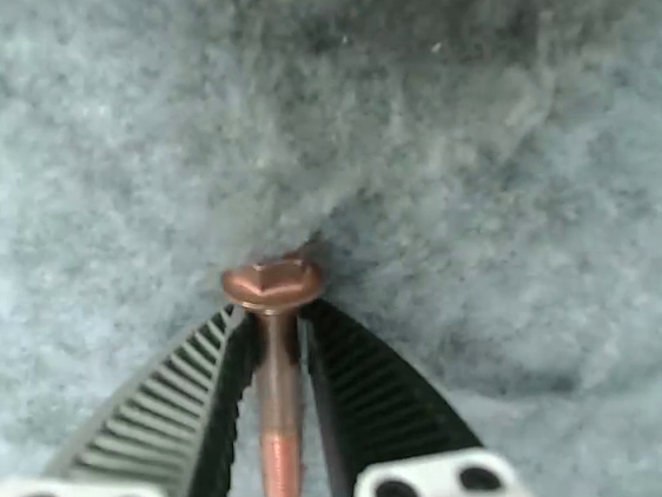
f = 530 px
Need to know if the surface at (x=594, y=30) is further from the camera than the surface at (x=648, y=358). No
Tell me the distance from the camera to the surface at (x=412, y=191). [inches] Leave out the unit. 4
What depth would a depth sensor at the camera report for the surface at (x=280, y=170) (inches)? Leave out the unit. 4
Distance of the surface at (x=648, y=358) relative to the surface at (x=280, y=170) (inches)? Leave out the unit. 3
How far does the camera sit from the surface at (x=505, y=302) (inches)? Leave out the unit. 4
